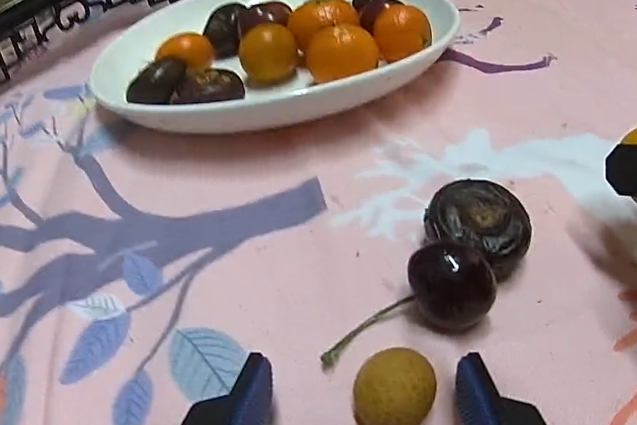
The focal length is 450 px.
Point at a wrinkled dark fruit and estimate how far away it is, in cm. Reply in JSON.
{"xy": [478, 219], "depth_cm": 16.0}
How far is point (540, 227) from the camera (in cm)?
18.1
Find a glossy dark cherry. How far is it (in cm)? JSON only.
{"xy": [450, 288], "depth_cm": 13.7}
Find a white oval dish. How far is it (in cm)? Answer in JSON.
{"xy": [187, 112], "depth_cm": 19.2}
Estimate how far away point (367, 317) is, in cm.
15.7
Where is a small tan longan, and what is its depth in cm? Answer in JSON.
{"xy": [396, 391], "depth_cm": 11.9}
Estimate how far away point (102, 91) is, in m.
0.226
